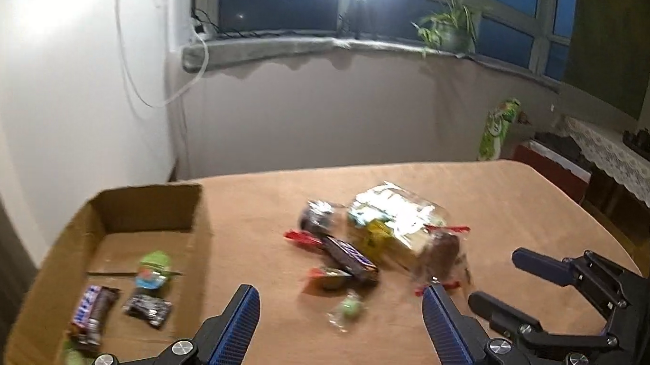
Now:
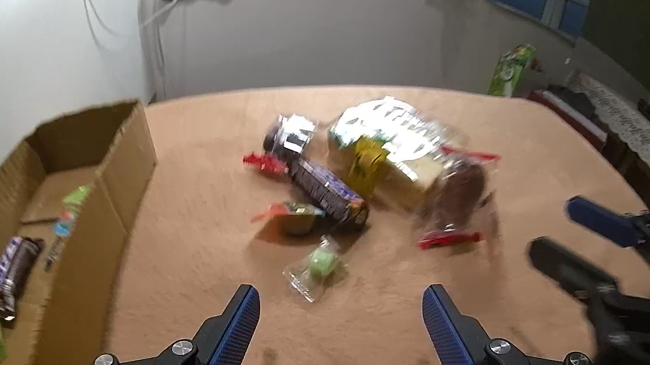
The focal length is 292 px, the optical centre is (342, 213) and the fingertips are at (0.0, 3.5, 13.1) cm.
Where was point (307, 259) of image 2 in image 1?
[339, 305]
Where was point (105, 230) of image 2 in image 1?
[188, 287]
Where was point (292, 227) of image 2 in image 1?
[327, 284]
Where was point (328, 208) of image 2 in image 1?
[352, 271]
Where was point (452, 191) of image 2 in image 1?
[435, 255]
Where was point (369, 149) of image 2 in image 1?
[378, 229]
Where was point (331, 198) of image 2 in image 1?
[354, 264]
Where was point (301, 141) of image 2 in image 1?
[328, 220]
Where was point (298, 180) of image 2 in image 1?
[329, 252]
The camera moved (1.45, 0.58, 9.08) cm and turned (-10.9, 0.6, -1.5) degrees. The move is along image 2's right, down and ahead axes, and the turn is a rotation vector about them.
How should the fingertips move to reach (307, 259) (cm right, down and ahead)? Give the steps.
Same point in image 1: (339, 305)
Lens distortion: small
With the camera's turn undone = (339, 305) rotated by (10.9, -0.6, 1.5) degrees = (335, 247)
Shift in x = 335 - 307 = 28 px
Pixels from centre = 335 - 342 = -7 px
Depth = (focal length * move right - pixels from centre * move ahead) / shift = (292 * 1.45 - (-7) * 9.08) / 28 = (423.4 - (-63.56)) / 28 = 486.96 / 28 = 17.4 cm
Right of the camera = (x - centre x) * depth / focal length = (307 - 342) * 17.4 / 292 = -2.1 cm
Down from the camera = (y - centre y) * depth / focal length = (259 - 213) * 17.4 / 292 = 2.7 cm
Offset = (right, down, depth) - fingertips = (-2.1, 2.7, 17.4) - (0.0, 3.5, 13.1) = (-2.1, -0.8, 4.3) cm
Would the fingertips close on that exact spot? no
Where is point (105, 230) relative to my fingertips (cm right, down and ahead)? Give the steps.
Same point in image 1: (188, 287)
Lens distortion: too large to triangulate
Depth: about 13.6 cm
Right of the camera: about -14.6 cm
Down from the camera: about 1.1 cm
Offset = (right, down, depth) - fingertips = (-14.6, 1.1, 13.6) - (0.0, 3.5, 13.1) = (-14.6, -2.4, 0.5) cm
Would the fingertips close on that exact spot? no
